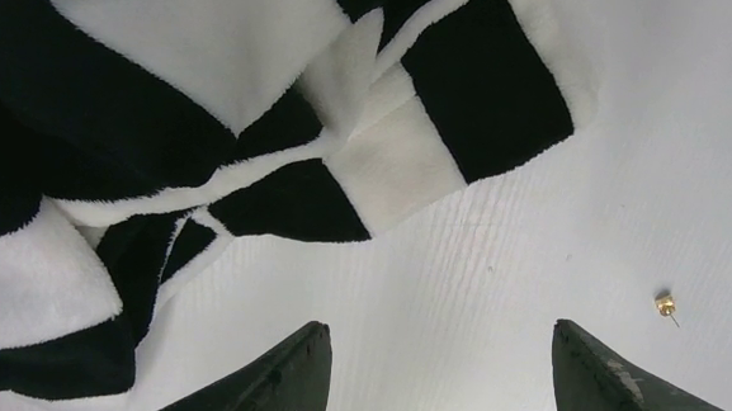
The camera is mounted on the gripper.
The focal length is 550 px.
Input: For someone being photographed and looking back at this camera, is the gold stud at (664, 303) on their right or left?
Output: left
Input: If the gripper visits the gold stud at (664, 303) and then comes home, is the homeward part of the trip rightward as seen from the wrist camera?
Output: no
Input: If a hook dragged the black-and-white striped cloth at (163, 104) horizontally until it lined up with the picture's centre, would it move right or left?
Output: right
